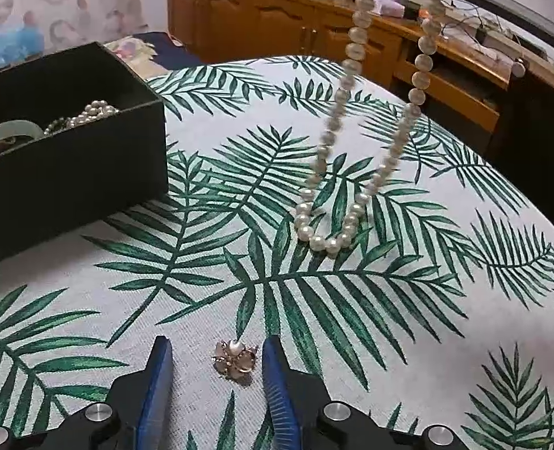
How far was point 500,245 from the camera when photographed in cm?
20.6

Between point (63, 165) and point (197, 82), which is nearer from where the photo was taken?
point (63, 165)

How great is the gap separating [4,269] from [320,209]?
0.551ft

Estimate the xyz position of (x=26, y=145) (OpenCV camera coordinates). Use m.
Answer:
(-0.095, -0.034, 0.109)

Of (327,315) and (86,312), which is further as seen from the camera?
(327,315)

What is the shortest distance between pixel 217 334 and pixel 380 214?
0.119m

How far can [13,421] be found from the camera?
0.283 feet

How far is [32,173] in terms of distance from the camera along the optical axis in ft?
0.388

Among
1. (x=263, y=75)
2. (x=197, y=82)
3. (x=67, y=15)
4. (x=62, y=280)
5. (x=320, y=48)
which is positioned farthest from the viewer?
(x=67, y=15)

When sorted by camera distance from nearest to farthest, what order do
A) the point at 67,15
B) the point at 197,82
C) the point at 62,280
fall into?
1. the point at 62,280
2. the point at 197,82
3. the point at 67,15

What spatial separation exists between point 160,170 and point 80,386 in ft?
0.354

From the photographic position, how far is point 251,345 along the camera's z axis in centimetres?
13.1

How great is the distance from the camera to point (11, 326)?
0.367 feet

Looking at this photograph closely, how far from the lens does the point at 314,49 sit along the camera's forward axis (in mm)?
1287

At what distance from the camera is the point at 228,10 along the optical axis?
1.507 metres

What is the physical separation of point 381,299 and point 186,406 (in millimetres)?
99

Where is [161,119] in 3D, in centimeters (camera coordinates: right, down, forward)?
(-5.0, -4.8, 14.6)

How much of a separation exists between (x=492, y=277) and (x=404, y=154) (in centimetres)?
11.4

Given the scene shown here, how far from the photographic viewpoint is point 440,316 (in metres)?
0.157

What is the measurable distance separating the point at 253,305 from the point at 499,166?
706 mm

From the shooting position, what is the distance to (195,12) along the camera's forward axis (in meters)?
1.690

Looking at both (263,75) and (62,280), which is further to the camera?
(263,75)

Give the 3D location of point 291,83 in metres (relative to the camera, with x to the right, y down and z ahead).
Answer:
(0.017, -0.132, 0.311)
